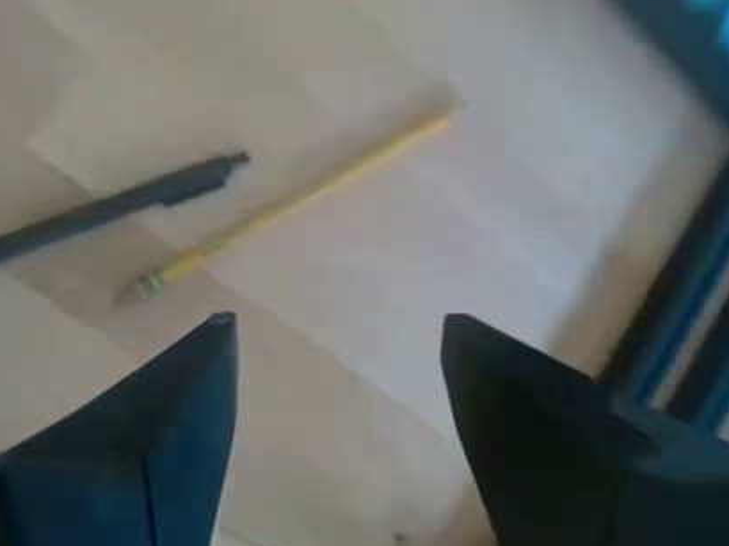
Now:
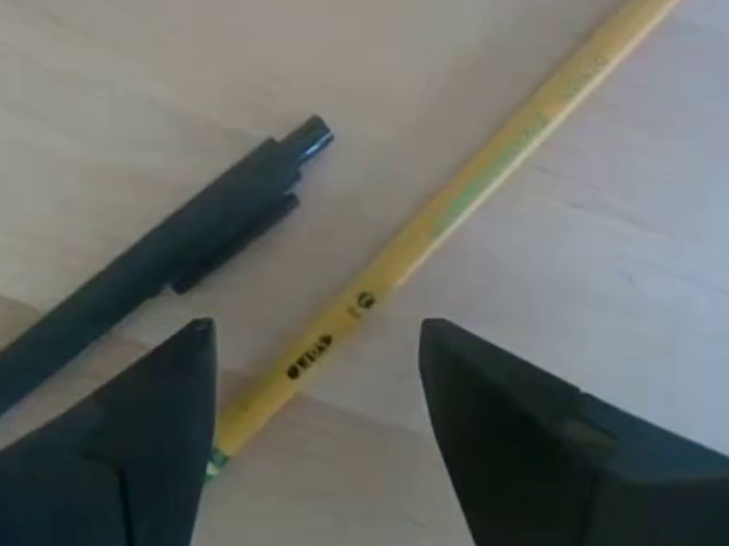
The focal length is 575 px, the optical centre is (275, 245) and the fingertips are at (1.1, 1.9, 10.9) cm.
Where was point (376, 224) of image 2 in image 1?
[262, 197]
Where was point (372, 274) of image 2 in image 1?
[252, 224]
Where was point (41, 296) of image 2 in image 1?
[93, 184]
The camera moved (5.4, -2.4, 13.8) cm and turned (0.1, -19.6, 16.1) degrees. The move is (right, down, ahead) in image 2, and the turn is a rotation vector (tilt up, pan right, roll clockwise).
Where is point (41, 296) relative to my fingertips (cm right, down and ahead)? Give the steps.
Same point in image 1: (93, 184)
Lens distortion: small
Corrected for the turn = (93, 184) rotated by (-0.1, 19.6, -16.1) degrees = (284, 211)
Parallax in x = 284 − 41 = 243 px
Pixels from centre = 284 − 275 = 9 px
Depth = (focal length × move right − pixels from centre × move ahead) ÷ parallax = (575 × 5.4 − 9 × 13.8) ÷ 243 = (3105 − 124.2) ÷ 243 = 2980.8 ÷ 243 = 12.3 cm
Right of the camera = (x − centre x) × depth ÷ focal length = (41 − 275) × 12.3 ÷ 575 = -5.0 cm
Down from the camera = (y − centre y) × depth ÷ focal length = (296 − 245) × 12.3 ÷ 575 = 1.1 cm
From the fingertips = (right, down, depth) − fingertips = (-5.0, 1.1, 12.3) − (1.1, 1.9, 10.9) = (-6.1, -0.8, 1.4) cm
Between the fingers? no
